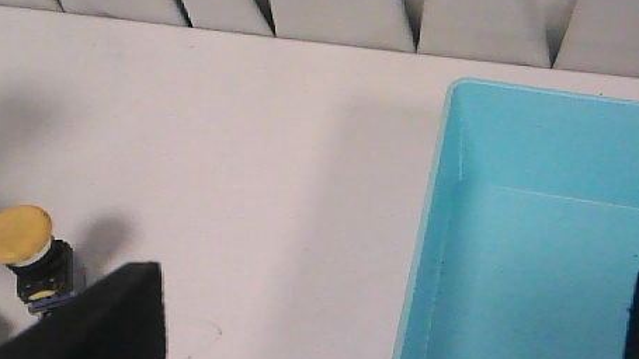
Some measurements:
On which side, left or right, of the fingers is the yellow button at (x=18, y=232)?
left
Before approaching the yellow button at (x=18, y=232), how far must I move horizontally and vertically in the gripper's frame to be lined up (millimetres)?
left: 216 mm and down: 111 mm
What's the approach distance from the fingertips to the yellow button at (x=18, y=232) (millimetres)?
255 mm
